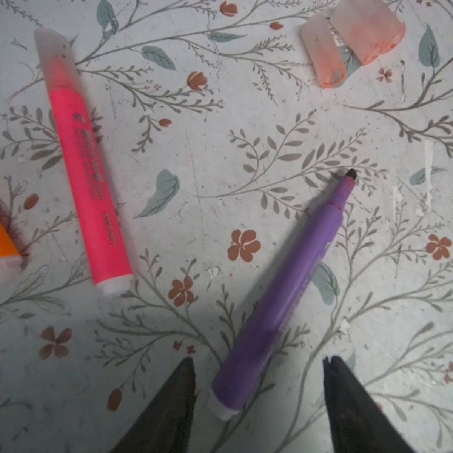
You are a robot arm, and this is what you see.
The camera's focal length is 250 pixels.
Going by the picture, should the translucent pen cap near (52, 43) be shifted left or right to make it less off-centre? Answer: right
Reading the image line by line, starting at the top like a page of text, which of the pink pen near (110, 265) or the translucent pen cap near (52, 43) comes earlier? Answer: the translucent pen cap
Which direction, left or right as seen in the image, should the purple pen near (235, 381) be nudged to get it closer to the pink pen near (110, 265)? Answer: left
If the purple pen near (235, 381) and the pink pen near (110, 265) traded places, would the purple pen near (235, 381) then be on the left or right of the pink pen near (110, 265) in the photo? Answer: left
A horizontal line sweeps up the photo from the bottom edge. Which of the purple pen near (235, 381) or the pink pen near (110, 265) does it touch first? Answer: the purple pen
